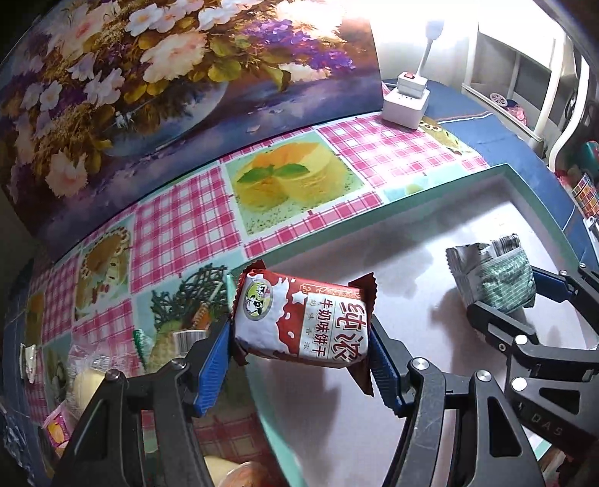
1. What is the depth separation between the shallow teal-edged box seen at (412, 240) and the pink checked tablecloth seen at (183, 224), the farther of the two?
roughly 1.8 inches
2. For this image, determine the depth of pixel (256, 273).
roughly 4.4 inches
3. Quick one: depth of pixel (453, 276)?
roughly 5.4 inches
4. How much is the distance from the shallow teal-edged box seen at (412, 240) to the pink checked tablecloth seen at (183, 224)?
roughly 8.2 inches
